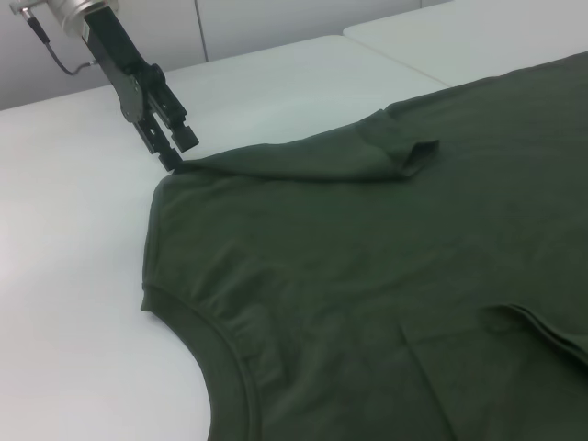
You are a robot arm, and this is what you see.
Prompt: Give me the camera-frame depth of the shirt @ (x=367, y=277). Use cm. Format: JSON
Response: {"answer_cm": 41.0}

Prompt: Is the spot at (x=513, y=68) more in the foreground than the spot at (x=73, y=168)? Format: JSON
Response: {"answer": false}

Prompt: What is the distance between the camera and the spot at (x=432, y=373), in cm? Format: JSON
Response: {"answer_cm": 33.3}

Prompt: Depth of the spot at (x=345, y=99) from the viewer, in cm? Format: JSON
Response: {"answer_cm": 69.1}

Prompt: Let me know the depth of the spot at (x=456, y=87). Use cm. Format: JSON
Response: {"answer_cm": 67.9}

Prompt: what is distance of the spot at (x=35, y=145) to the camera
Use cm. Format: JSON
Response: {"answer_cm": 66.7}

